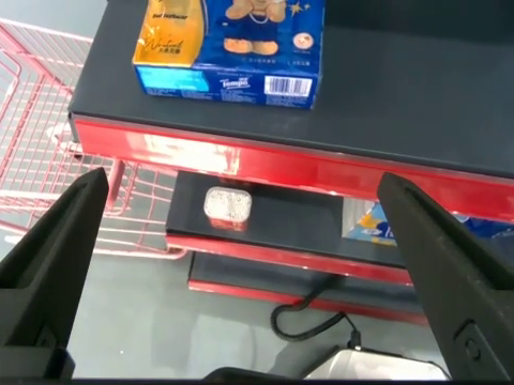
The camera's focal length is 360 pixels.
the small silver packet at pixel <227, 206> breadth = 3in
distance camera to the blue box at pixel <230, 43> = 12in
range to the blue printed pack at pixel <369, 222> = 24in
